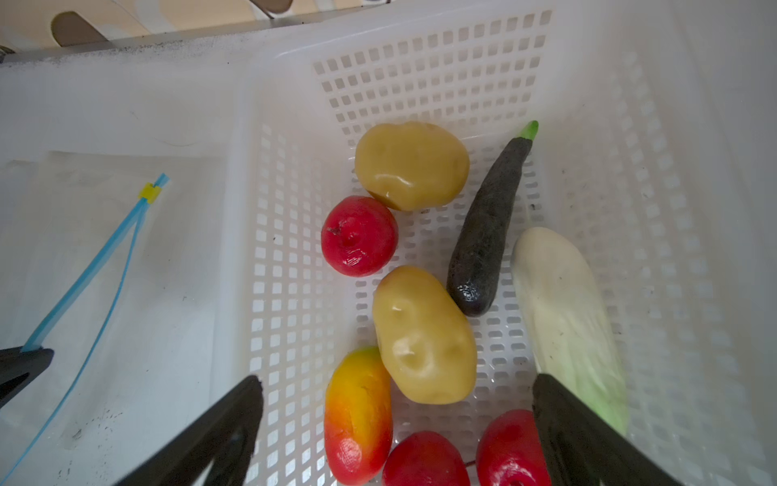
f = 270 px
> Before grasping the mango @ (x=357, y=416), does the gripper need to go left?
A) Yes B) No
A) Yes
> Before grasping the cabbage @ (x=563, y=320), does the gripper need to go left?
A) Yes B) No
B) No
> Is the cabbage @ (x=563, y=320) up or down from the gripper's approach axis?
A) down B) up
A) down
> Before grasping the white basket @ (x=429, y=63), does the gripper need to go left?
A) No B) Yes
A) No
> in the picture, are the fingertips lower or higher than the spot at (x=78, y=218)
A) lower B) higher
A) lower
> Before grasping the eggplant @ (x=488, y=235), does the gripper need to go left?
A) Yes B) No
B) No
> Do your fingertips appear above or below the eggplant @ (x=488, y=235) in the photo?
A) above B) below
B) below
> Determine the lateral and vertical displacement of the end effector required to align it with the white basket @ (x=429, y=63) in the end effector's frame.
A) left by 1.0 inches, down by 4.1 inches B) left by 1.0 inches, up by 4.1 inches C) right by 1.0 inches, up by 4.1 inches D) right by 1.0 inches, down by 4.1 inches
C) right by 1.0 inches, up by 4.1 inches
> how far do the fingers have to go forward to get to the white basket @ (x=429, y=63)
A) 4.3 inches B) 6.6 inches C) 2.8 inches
B) 6.6 inches
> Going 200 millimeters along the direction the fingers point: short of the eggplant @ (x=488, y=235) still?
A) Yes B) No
B) No
